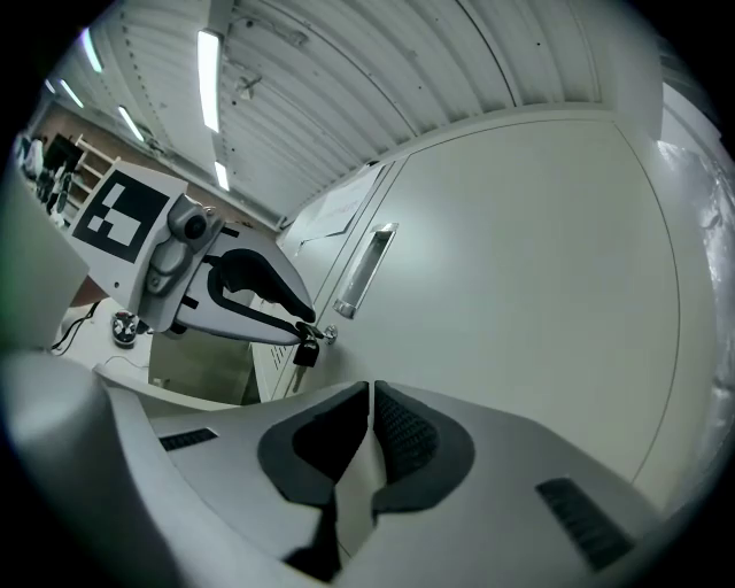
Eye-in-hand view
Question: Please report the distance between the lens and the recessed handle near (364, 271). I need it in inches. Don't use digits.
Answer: seven inches

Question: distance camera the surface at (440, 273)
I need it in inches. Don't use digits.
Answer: five inches

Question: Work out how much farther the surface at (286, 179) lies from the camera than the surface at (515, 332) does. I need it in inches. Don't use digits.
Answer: ninety-four inches

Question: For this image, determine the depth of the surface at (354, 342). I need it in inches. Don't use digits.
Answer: six inches

